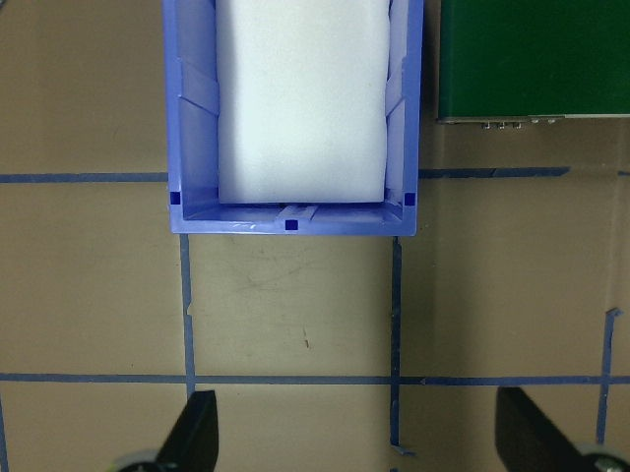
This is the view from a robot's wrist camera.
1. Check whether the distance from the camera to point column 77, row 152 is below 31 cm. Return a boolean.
False
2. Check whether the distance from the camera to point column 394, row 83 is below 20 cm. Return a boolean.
False
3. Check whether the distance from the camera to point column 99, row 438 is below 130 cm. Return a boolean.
True
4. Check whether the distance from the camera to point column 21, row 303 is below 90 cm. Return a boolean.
True
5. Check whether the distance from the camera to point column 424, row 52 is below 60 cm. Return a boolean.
True
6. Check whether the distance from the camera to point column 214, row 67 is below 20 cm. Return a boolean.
False
